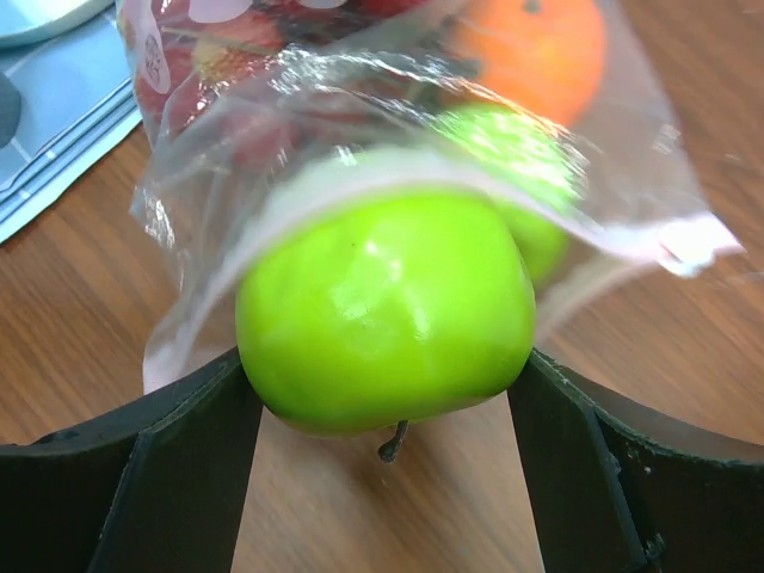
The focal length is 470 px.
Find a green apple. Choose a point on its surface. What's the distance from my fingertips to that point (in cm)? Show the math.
Where the fingertips would meet: at (387, 350), depth: about 14.9 cm
Green apple: at (382, 310), depth: about 10.3 cm
Forward = object depth - fingertip depth = 10.3 - 14.9 = -4.6 cm
Right of the fingertips: about -0.1 cm
Down from the fingertips: about -1.4 cm
Distance = sqrt(forward^2 + right^2 + down^2) = sqrt((-4.6)^2 + (-0.1)^2 + (-1.4)^2) = 4.8 cm
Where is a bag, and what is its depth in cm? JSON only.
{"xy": [227, 167], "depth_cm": 14.8}
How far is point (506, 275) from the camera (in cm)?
11.6
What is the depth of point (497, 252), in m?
0.12
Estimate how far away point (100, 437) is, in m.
0.07
